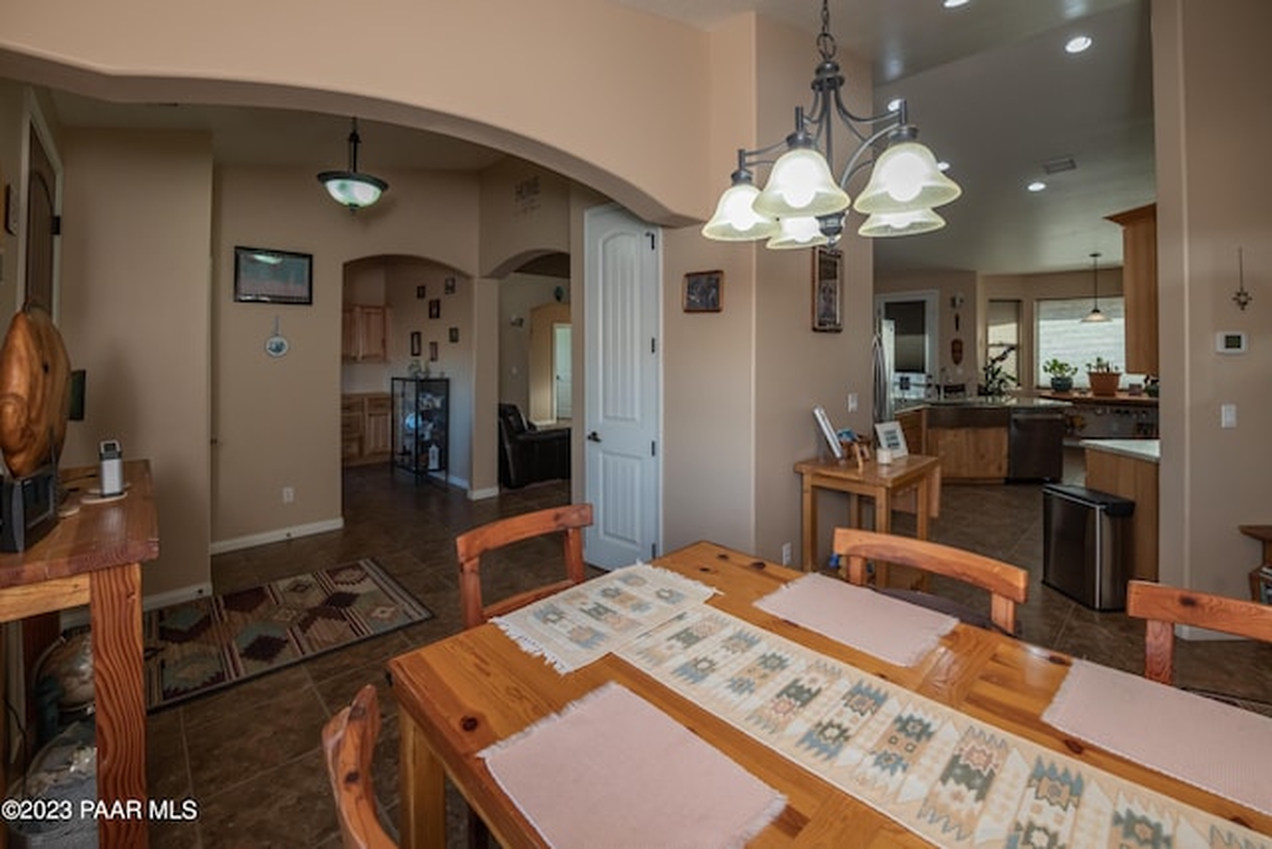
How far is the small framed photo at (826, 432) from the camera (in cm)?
327.1
